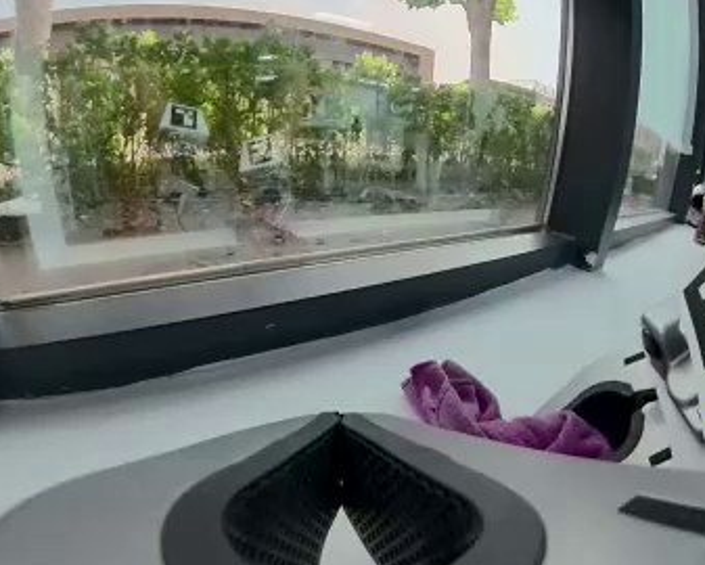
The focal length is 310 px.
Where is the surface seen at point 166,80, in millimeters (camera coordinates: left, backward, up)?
(169, -228, 183)

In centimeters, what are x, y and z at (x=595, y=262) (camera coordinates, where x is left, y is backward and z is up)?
(-45.8, -52.0, 3.1)

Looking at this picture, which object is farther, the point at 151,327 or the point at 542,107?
the point at 542,107

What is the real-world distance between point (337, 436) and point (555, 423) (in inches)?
5.57

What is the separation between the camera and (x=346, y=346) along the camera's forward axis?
312mm

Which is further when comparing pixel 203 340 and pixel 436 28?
pixel 436 28

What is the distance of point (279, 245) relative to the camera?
0.349 meters

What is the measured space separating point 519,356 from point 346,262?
21.7 centimetres

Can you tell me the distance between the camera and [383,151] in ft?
1.208

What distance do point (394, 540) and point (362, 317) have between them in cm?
25.2

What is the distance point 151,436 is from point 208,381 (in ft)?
0.214

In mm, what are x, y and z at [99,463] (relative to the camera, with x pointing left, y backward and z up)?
(168, -163, -126)

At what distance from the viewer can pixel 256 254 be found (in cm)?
33.9

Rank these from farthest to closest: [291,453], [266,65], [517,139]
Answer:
1. [517,139]
2. [266,65]
3. [291,453]

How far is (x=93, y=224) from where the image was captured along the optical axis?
9.66 inches

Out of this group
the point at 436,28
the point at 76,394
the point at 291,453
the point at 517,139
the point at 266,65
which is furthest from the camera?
the point at 517,139

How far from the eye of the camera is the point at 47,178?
8.18 inches

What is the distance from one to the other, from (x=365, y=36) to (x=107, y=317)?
38.5cm

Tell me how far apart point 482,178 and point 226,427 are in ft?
1.576

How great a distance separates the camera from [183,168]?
0.269 meters

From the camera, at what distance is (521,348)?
327 millimetres

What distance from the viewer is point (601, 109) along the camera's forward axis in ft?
1.430

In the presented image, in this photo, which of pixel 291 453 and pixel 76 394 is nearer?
pixel 291 453
